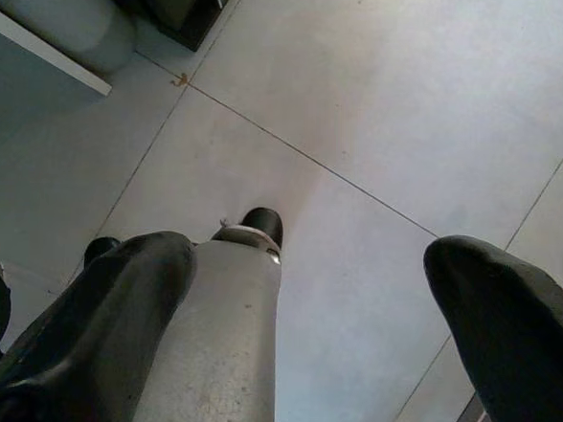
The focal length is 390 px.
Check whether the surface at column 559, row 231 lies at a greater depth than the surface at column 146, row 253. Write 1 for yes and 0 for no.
1
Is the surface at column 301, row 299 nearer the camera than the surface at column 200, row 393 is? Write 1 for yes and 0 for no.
0
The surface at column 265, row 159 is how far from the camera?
61.3 cm
